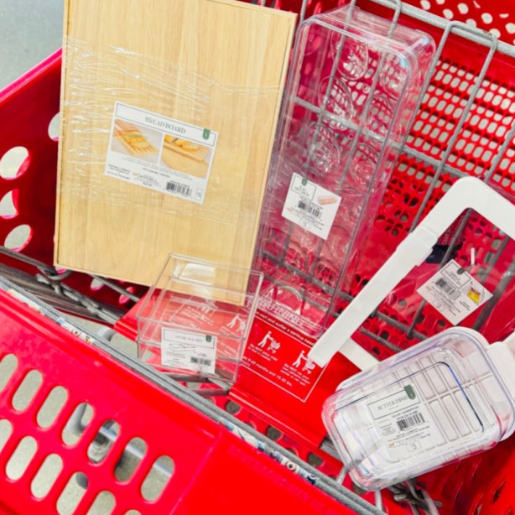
* **width (the clear acrylic organizer bin seen at (334, 157)):** 14 cm
* **length estimate for the clear acrylic organizer bin seen at (334, 157):** 37 cm
* **the product sticker label seen at (160, 153) max extent:** 13 cm
